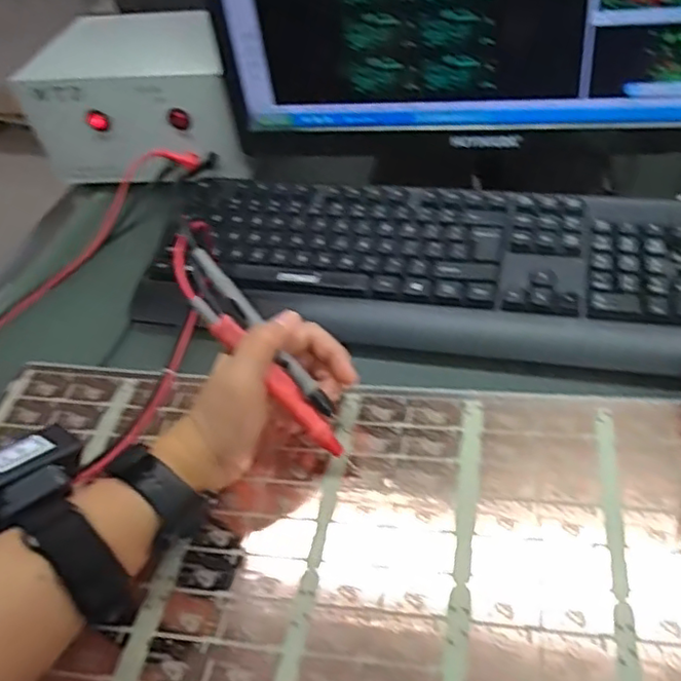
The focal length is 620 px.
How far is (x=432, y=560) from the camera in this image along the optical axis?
1.151 ft

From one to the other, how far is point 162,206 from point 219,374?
0.298 meters

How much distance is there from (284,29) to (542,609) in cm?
73.6

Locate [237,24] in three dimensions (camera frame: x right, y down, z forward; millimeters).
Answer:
(-81, -255, 502)

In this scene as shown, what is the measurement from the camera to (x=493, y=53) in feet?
3.176

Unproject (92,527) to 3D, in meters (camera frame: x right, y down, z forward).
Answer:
(-0.122, 0.093, 0.327)

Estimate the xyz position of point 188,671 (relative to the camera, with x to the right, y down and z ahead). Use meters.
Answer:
(-0.077, 0.171, 0.337)

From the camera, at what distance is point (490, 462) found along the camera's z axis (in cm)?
38.4

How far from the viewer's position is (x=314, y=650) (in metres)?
0.331

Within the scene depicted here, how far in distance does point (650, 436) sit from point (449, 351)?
0.466 ft

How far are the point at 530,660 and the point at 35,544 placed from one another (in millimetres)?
247

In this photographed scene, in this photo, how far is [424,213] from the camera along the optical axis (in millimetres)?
503

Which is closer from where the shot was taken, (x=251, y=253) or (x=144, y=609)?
(x=144, y=609)

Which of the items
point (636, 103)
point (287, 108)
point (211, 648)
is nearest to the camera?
point (211, 648)

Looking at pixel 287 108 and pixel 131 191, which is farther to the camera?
pixel 131 191

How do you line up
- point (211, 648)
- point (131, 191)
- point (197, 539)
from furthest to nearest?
point (131, 191) > point (197, 539) > point (211, 648)

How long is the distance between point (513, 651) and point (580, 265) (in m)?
0.268

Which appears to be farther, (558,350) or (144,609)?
(558,350)

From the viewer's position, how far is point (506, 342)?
0.424 metres

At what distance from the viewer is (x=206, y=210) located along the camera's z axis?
0.550 meters

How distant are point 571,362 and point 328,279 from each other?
0.192m

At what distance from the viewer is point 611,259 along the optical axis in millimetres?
439

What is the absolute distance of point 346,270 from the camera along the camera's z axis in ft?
1.587
